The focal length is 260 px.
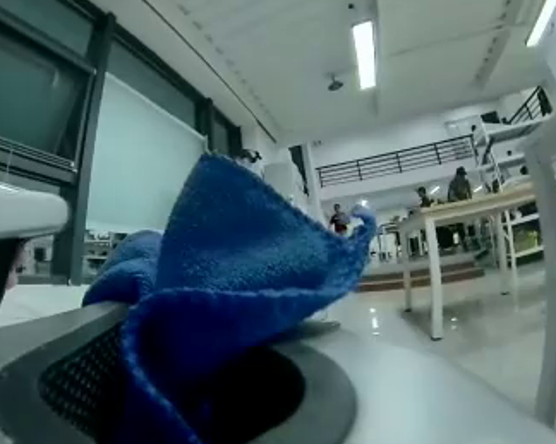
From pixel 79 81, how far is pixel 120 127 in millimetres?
482

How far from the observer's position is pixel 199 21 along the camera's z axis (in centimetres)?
198.3

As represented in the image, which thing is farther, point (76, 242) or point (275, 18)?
point (275, 18)

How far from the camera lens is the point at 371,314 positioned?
2329mm

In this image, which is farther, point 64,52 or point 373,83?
point 373,83

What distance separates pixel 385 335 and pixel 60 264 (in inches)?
78.69

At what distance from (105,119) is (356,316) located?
2591 millimetres

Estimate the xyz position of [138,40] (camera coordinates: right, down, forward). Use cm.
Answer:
(-118.1, -168.4, 175.8)

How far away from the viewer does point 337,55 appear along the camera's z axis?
2870mm

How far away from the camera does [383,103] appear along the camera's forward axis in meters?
4.10

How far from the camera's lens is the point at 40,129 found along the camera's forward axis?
0.99 meters

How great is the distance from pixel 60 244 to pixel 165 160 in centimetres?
127.0

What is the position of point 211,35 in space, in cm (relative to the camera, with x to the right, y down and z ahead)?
(-56.0, -193.1, 220.1)

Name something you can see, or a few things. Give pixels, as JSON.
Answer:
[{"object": "cloth", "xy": [217, 259]}]

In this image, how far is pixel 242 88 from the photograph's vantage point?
3.14 m

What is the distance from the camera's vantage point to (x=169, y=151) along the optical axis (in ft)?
7.14

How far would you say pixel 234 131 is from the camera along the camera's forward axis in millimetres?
3689

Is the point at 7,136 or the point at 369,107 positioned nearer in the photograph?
the point at 7,136
